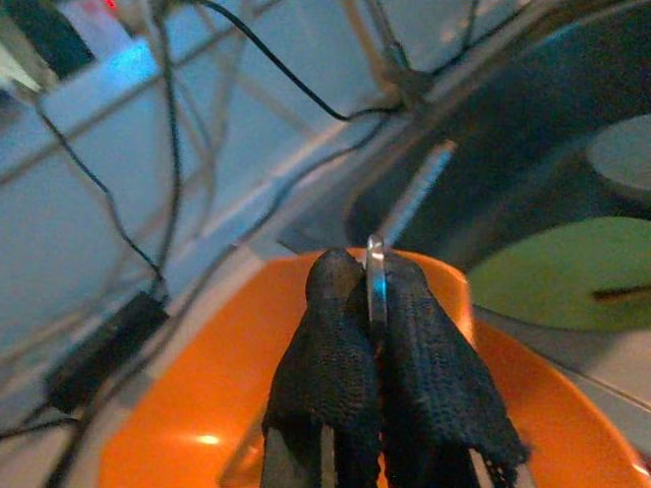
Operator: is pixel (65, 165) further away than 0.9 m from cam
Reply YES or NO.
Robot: NO
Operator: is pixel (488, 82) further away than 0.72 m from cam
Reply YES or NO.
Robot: NO
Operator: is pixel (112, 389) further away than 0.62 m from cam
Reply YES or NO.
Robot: NO
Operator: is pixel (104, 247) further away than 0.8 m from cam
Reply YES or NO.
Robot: NO
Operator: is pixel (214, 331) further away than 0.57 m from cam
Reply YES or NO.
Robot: NO
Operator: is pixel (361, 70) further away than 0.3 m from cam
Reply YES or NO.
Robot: YES
